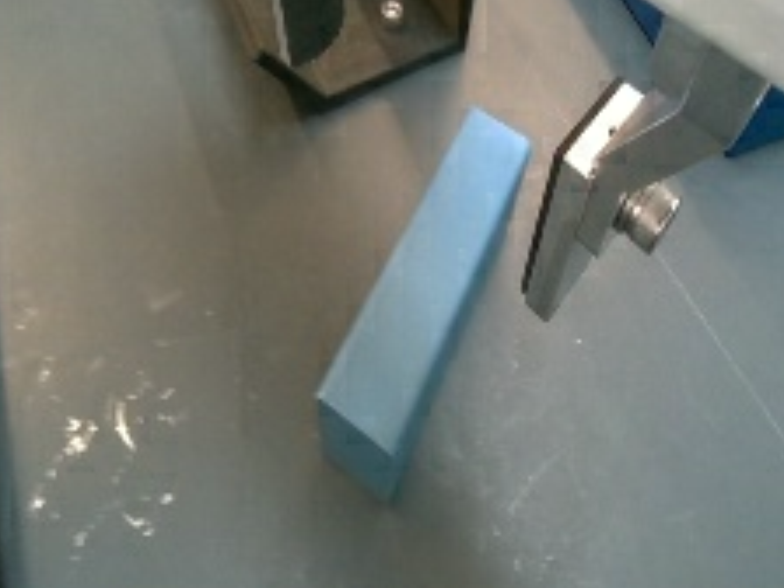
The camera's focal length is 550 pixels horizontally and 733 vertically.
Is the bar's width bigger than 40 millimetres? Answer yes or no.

no

